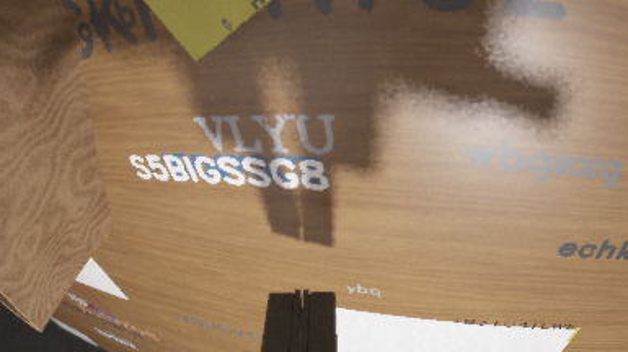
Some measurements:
In gripper terms, how much left/right and up/down until the tool tip points at the bin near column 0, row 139?
Options: left by 0.106 m and down by 0.077 m | right by 0.106 m and down by 0.077 m | right by 0.106 m and up by 0.077 m | left by 0.106 m and up by 0.077 m
Answer: left by 0.106 m and up by 0.077 m
Would the gripper have to move left or right to meet pixel column 46, row 258?
Options: right | left
Answer: left
Approach-axis distance from fingertips to pixel column 271, row 43, please. (in m)
Answer: 0.008 m
Tell me the distance from the camera to the bin.
Options: 0.096 m | 0.210 m
Answer: 0.096 m
